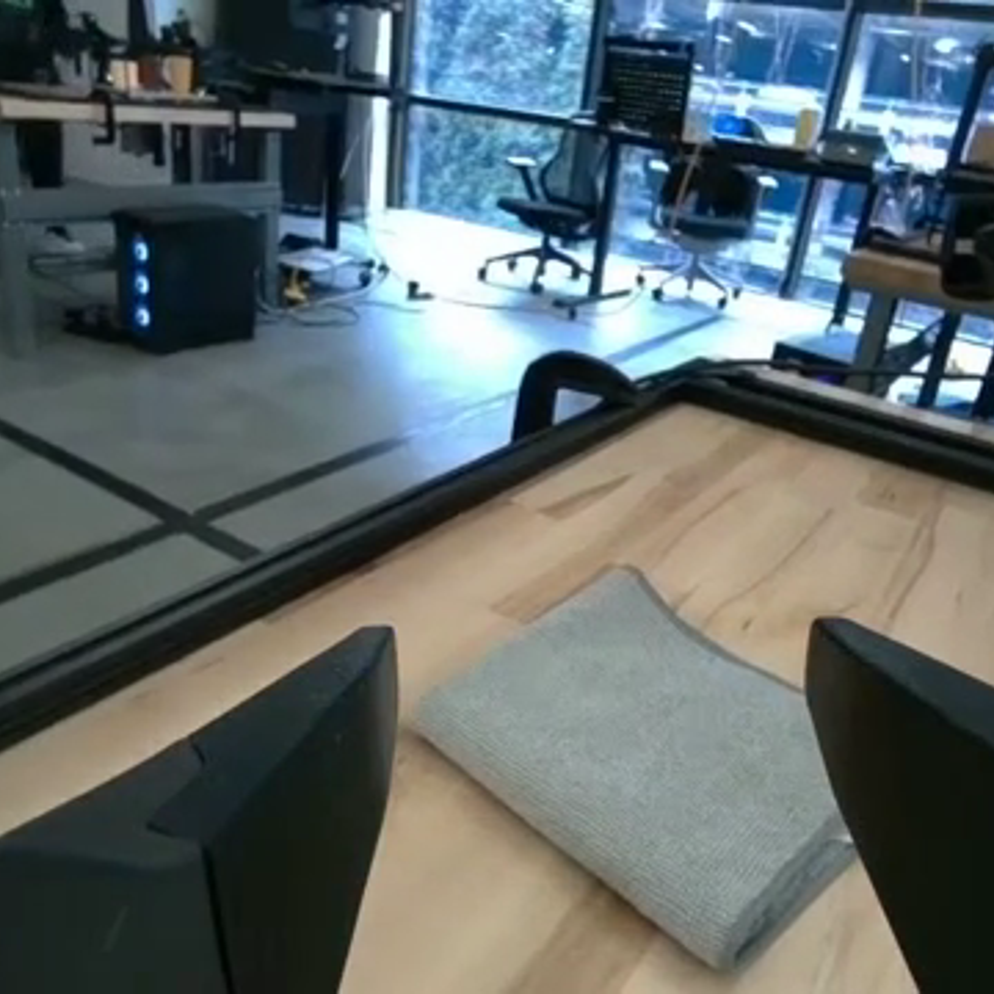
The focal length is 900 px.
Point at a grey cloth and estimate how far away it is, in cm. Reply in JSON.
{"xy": [639, 744], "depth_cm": 35.4}
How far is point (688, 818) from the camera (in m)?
0.319
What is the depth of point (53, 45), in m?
3.373
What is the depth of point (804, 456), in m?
0.730
